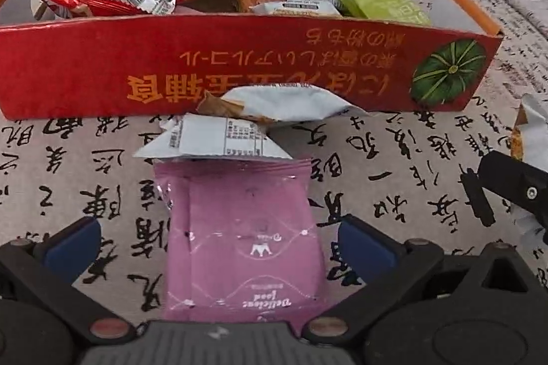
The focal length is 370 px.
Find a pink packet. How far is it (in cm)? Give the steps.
Pixel: (243, 245)
Opposite edges: (167, 244), (320, 242)
Span in the image = sqrt((320 - 167)^2 + (244 - 242)^2) = 153 px
Actual span: about 6.2 cm
Depth = focal length * actual span / span in the image = 370 * 6.2 / 153 = 15.0 cm
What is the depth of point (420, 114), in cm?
23.4
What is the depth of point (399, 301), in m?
0.067
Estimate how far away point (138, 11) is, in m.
0.178
